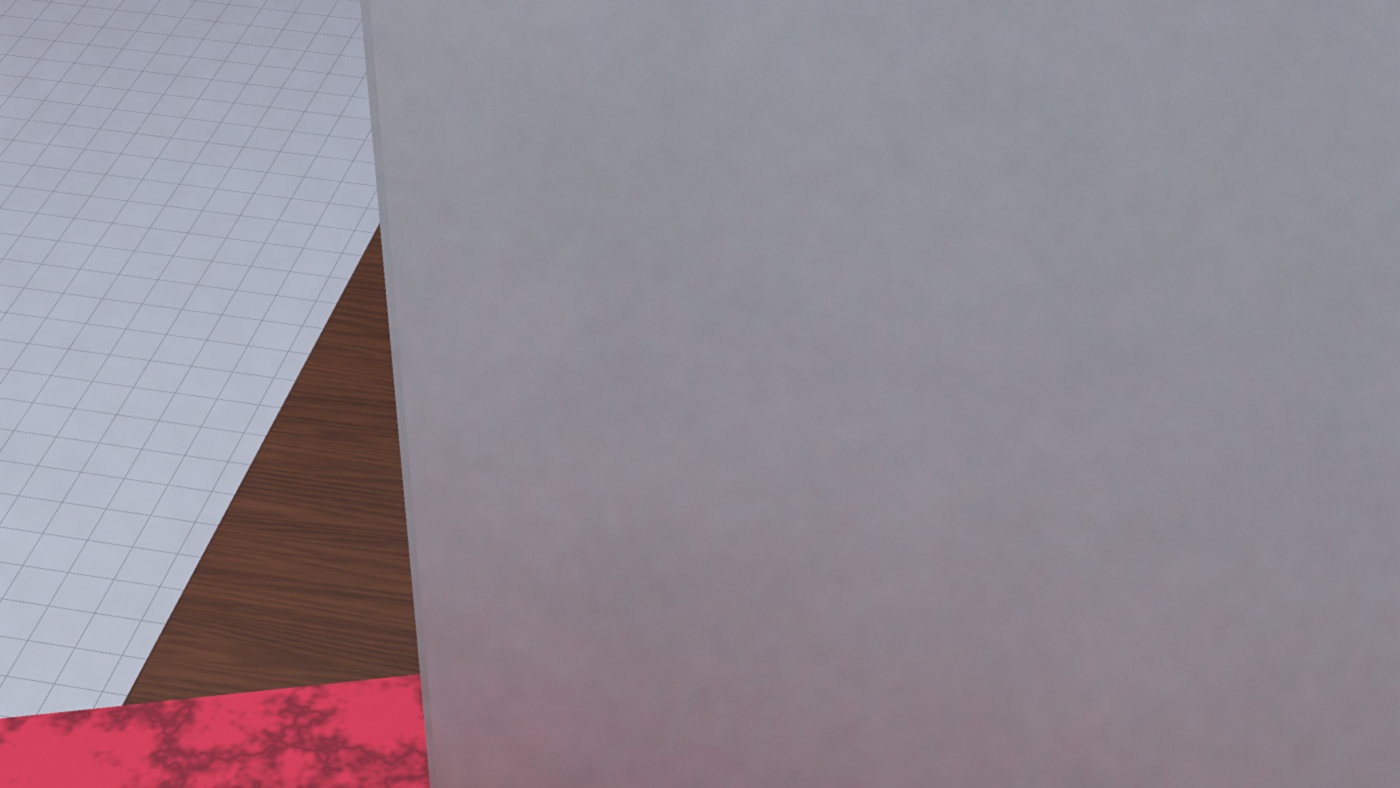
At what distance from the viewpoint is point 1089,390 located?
0.606 m

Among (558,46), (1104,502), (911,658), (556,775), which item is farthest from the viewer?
(556,775)

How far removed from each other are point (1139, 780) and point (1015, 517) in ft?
0.376

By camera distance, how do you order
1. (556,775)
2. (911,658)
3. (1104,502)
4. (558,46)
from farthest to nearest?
(556,775), (911,658), (1104,502), (558,46)

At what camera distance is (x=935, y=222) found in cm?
57.9

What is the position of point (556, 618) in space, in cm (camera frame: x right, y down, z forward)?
(-4.4, 6.9, 69.2)

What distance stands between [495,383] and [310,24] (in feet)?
6.256

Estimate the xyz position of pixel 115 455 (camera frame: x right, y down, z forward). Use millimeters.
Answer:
(-496, 52, 1902)

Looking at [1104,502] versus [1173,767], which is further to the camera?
[1173,767]

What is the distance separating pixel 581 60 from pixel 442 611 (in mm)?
208

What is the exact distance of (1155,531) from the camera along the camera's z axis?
63.4cm

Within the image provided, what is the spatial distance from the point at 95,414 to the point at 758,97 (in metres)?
1.484

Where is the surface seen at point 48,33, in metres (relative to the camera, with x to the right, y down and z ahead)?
(-0.708, -0.392, 2.438)

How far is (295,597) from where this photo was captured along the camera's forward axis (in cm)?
88.2

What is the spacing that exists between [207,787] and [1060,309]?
1.258 ft

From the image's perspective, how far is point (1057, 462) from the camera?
62.3cm

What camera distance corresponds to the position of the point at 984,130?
0.560 m

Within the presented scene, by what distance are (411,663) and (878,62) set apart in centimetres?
38.7

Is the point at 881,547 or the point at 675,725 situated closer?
the point at 881,547

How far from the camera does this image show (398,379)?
64.5cm

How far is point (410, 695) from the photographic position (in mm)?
842

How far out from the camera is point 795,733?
70.9 centimetres
